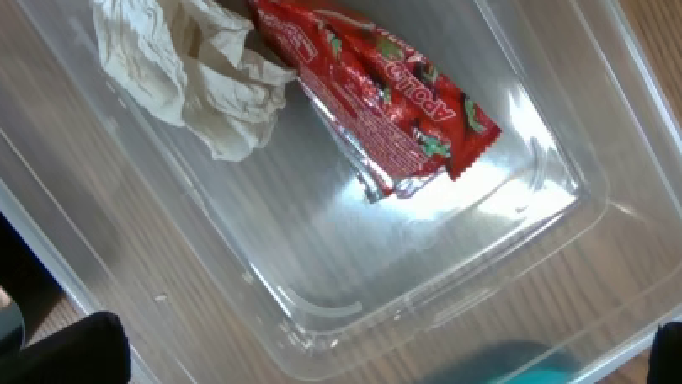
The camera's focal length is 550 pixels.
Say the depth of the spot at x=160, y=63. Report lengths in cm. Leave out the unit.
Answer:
21.8
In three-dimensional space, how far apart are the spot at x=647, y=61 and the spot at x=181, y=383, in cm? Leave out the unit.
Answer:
29.4
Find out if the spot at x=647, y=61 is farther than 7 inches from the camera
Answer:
yes
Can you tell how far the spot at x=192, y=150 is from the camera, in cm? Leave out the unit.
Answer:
27.5
